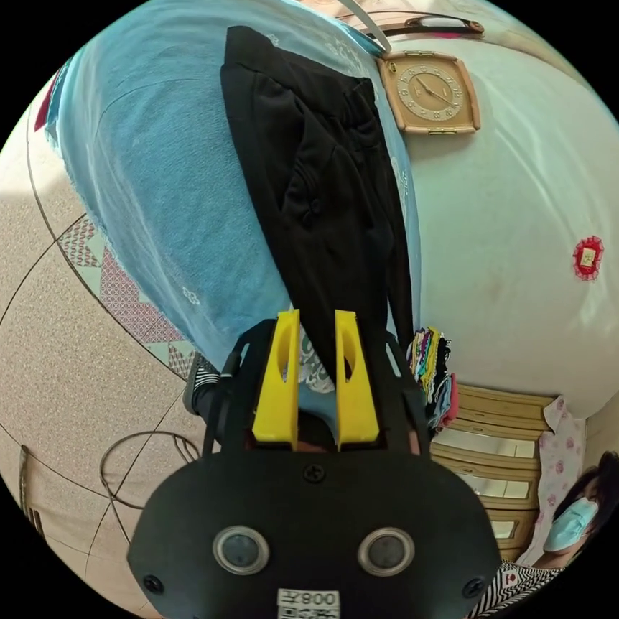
Question: which one closer to camera, the surface at <144, 315> or the surface at <202, 376>? Answer in a sentence.
Answer: The surface at <144, 315> is in front.

Question: So how far away from us is the surface at <172, 345> in this picture? Tell me briefly.
Answer: 988 mm.

Question: Along the viewing direction, how far away is the surface at <191, 375>? Tell me briefly.
Answer: 1063 mm or so.

Question: From this vantage point, how far off is the surface at <151, 360>? Tell me briefly.
Answer: 900 mm or so.

Question: Judge whether the surface at <152, 376> lies more than 500 mm away from the camera.
Answer: Yes

Question: Estimate the camera's range to the surface at <161, 369>. Tell me briefly.
Answer: Depth: 947 mm.

